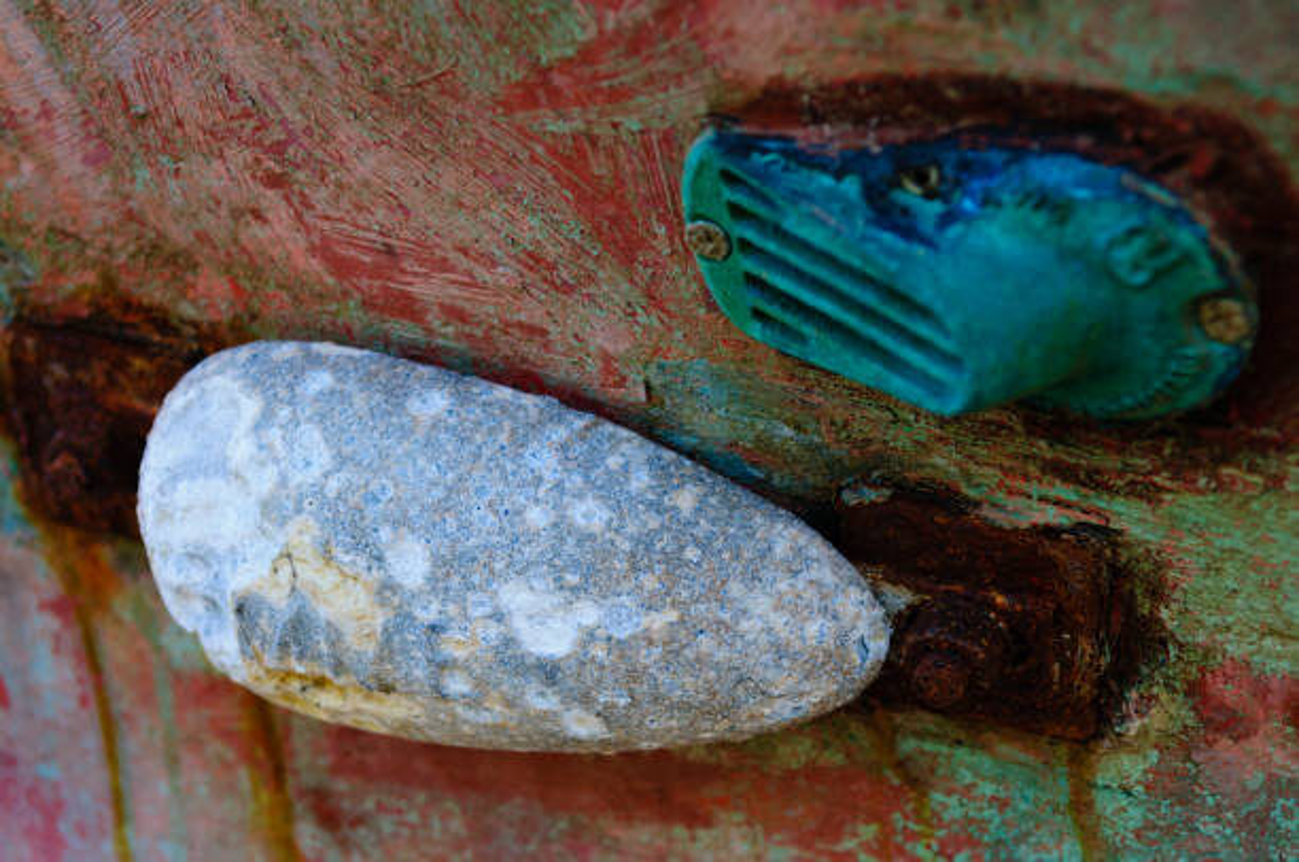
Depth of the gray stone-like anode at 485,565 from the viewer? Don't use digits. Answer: thirty-five centimetres
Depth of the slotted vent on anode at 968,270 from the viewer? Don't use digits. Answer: thirty centimetres
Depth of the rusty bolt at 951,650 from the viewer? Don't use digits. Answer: thirty-six centimetres
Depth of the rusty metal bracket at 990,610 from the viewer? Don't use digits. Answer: thirty-six centimetres
